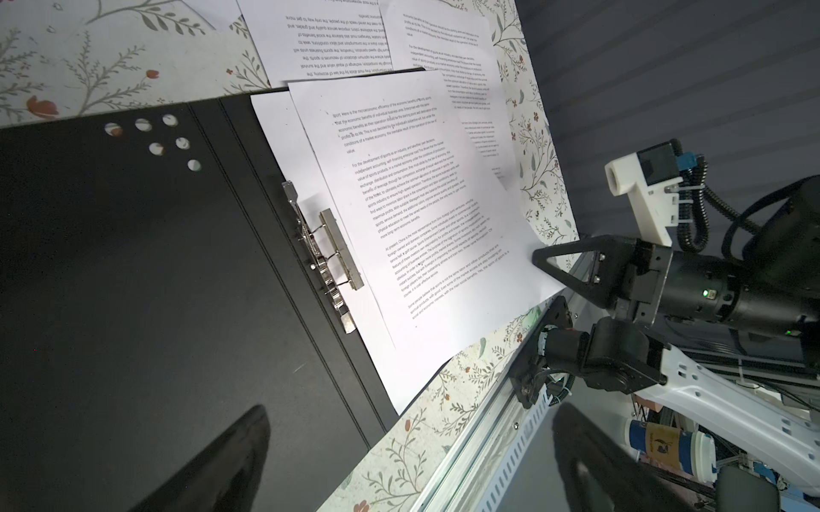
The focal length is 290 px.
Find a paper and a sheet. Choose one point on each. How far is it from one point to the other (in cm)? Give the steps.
Paper: pixel (314, 38), depth ≈ 26.4 cm
Sheet: pixel (442, 239), depth ≈ 35.1 cm
Gap in the image plane ≈ 21.1 cm
Depth gap = 35.1 − 26.4 = 8.7 cm
Straight-line distance = √(gap in the image plane² + depth gap²) = √(21.1² + 8.7²) = 22.8 cm
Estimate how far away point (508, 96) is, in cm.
46.6
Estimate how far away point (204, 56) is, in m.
0.211
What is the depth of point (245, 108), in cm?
22.5
